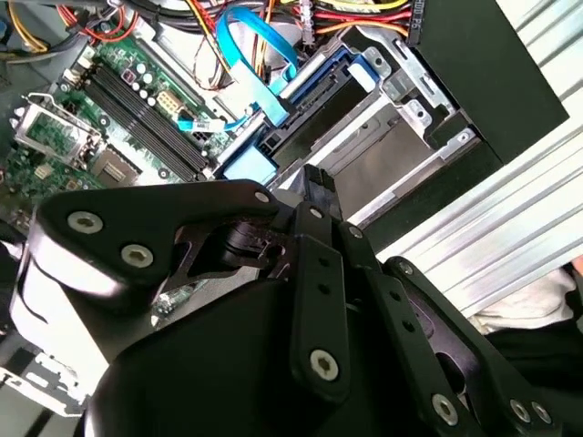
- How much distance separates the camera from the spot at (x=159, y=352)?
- 2.4 inches
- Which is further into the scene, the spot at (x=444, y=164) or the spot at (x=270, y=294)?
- the spot at (x=444, y=164)
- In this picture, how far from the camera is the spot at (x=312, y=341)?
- 2.7 inches
